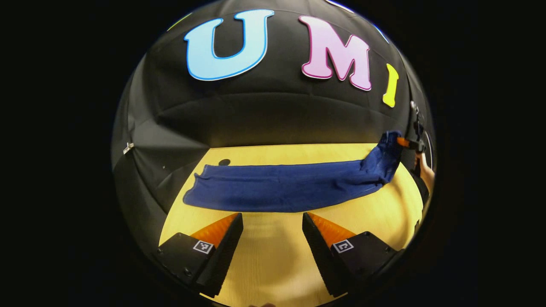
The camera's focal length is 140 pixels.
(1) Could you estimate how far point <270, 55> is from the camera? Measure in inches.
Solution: 11.9 inches
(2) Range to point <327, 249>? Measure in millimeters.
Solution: 70 millimeters
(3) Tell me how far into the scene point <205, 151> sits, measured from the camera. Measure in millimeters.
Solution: 597 millimeters
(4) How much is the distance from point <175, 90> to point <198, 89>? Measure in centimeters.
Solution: 10.1 centimeters
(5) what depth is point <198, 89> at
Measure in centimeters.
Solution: 35.8 centimeters
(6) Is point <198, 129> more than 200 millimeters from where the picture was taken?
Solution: Yes
